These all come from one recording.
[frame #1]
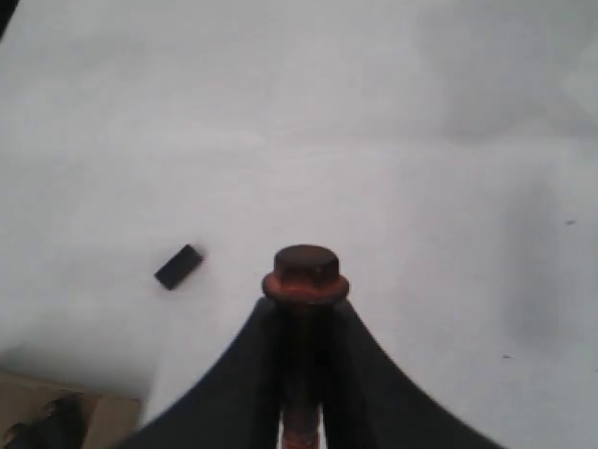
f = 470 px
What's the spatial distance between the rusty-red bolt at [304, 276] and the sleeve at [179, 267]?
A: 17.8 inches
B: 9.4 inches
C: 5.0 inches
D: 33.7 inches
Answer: B
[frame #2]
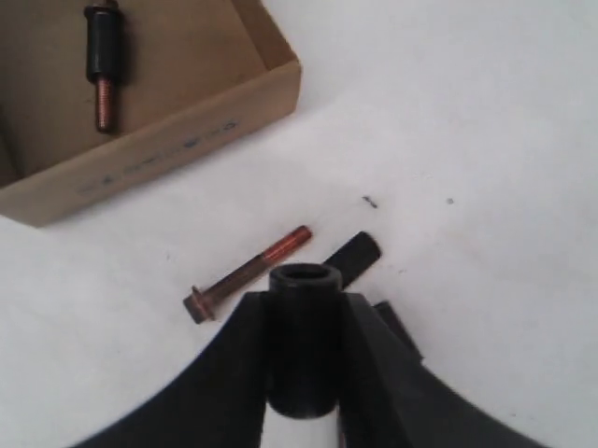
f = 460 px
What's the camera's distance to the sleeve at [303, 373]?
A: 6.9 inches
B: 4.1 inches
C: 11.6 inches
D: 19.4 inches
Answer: B
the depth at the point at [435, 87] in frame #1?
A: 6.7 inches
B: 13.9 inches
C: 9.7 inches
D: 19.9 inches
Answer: B
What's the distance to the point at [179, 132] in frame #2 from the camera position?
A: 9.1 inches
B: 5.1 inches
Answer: A
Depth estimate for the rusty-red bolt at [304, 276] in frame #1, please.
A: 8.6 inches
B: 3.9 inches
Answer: B
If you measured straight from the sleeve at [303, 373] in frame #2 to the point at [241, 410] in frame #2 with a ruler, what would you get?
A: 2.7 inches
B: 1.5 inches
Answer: B
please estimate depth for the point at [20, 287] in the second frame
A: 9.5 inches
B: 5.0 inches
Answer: A
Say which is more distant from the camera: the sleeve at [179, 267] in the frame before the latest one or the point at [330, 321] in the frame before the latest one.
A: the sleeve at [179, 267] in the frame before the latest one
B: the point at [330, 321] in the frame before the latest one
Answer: A
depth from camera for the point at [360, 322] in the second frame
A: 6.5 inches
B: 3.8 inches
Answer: B
